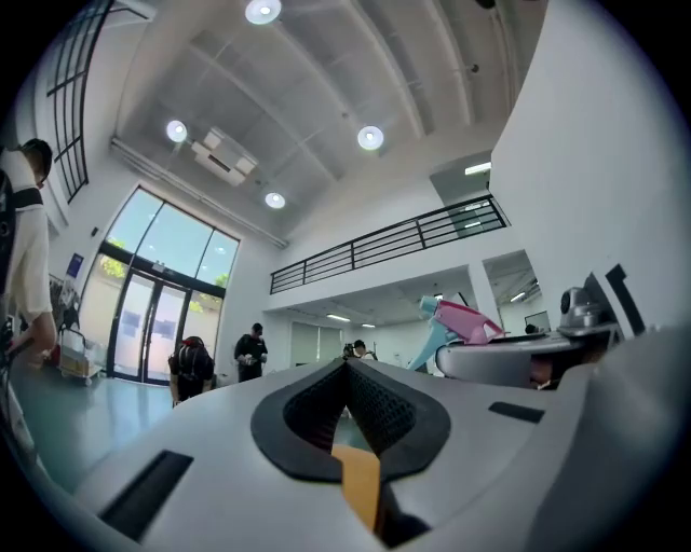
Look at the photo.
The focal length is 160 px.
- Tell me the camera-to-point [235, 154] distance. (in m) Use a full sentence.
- Along the camera's viewing axis, point [235, 154] is 2.59 m out.
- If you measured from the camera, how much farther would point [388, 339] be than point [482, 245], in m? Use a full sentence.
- Behind point [482, 245], at a greater camera distance, sits point [388, 339], by 4.47 m.
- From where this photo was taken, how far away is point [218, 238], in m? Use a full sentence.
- The distance from the camera to point [218, 238] is 3.78 m.
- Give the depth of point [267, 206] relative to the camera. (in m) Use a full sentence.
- The camera sees point [267, 206] at a depth of 4.73 m.
